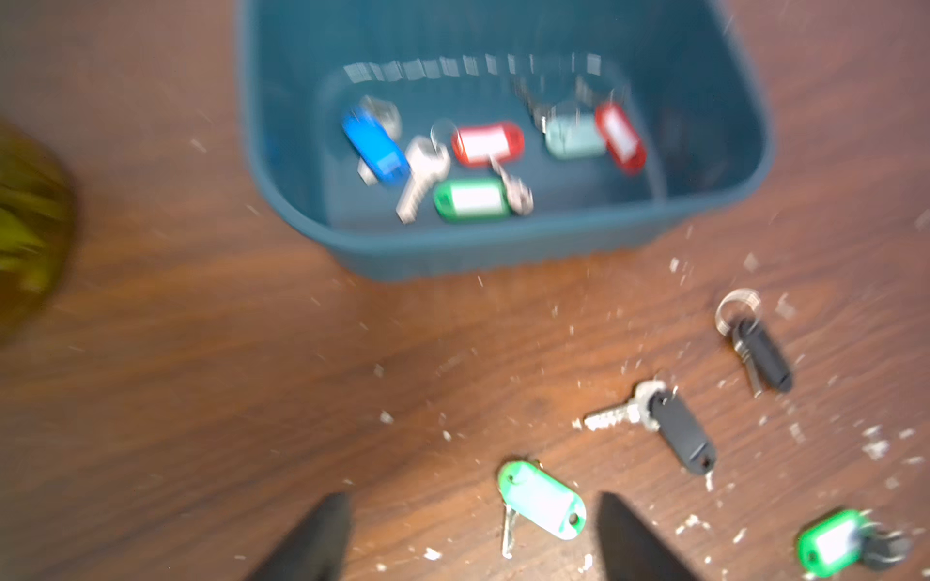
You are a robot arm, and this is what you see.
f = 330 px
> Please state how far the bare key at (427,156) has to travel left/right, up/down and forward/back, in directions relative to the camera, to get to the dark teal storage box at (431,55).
right by 0.0 inches / up by 2.7 inches / forward by 0.4 inches
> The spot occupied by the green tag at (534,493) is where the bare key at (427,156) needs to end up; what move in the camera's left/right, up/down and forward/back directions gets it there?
right by 2.3 inches / down by 7.1 inches / back by 1.8 inches
